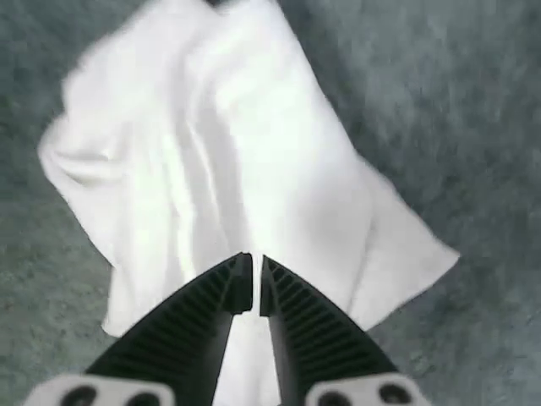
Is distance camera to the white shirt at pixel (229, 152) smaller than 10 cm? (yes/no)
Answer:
No
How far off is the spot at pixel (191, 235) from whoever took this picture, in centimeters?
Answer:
18.8
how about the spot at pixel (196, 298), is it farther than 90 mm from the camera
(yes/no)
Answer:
Yes
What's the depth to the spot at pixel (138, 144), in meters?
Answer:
0.173
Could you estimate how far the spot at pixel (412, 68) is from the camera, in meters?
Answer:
0.167
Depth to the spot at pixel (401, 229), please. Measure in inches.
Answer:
7.4
